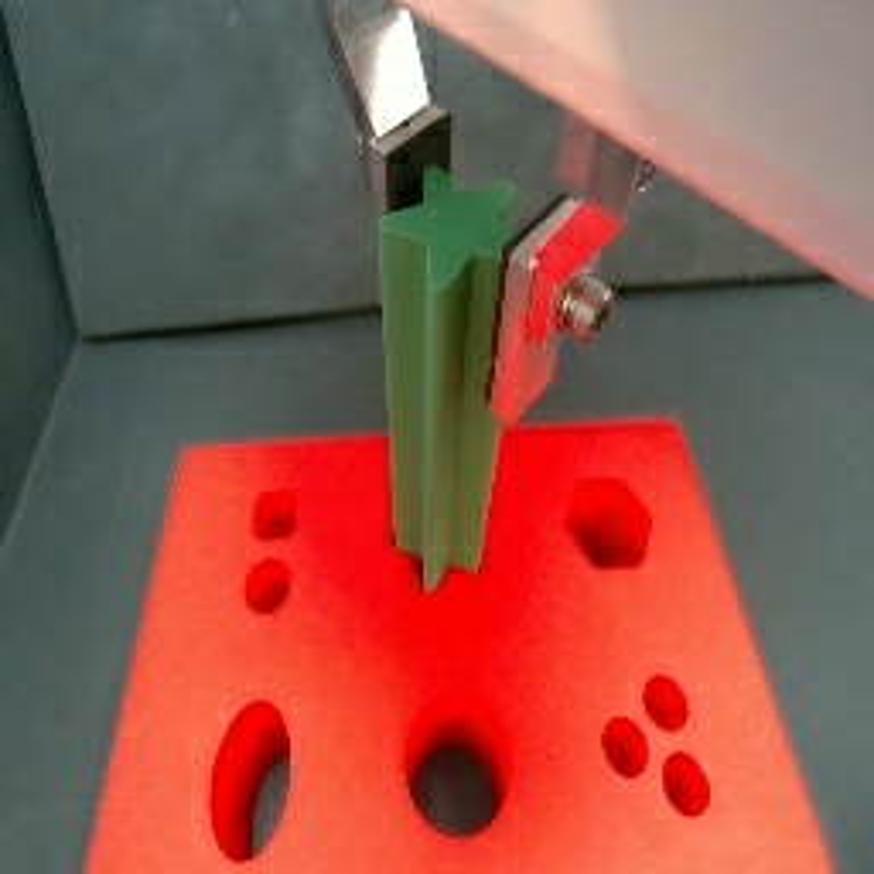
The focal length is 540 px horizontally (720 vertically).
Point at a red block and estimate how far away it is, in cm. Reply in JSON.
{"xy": [602, 664], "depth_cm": 19.3}
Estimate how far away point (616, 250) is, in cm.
36.3
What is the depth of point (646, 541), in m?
0.221
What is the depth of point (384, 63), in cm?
12.6
